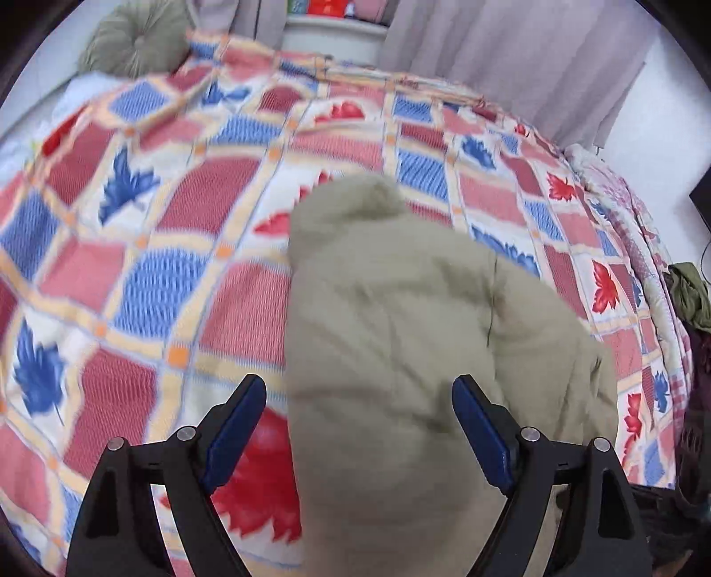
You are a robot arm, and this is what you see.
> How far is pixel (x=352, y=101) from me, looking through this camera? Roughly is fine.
0.45m
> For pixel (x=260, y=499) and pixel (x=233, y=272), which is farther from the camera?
pixel (x=233, y=272)
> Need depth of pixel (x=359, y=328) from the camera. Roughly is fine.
0.15m
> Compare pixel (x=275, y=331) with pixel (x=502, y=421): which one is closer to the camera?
pixel (x=502, y=421)
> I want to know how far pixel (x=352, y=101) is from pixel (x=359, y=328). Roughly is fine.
0.53m
